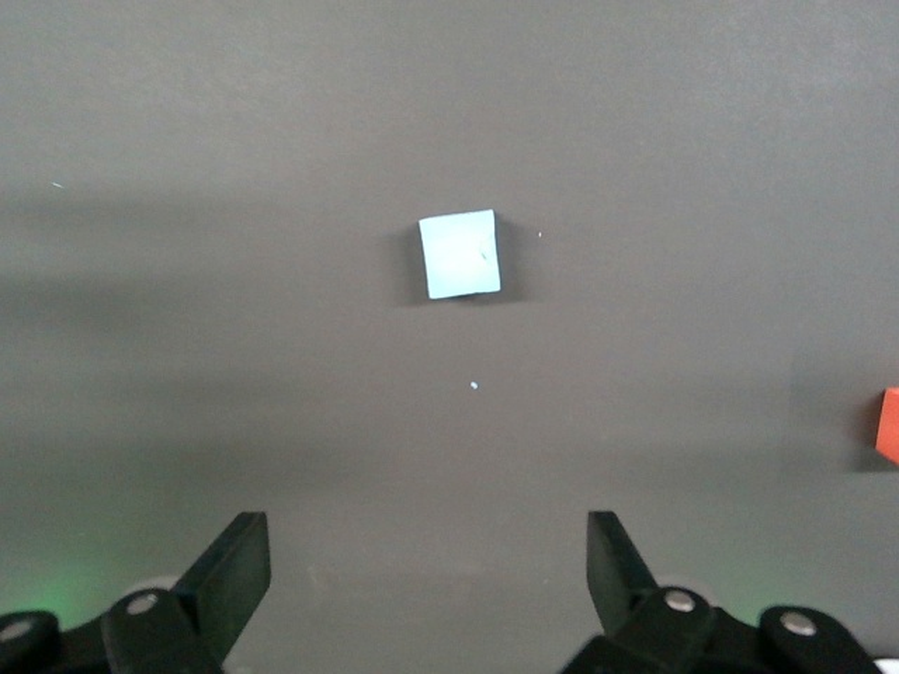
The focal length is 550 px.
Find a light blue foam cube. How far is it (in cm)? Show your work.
Position in the image: (457, 242)
Edges: (456, 214), (466, 293)
Span in the image = sqrt((466 - 456)^2 + (293 - 214)^2) = 80 px
True span ≈ 6.1 cm
Distance = focal length * true span / span in the image = 550 * 6.1 / 80 = 41.9 cm
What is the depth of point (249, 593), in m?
0.139
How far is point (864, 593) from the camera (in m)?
0.548
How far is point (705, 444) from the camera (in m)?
0.515
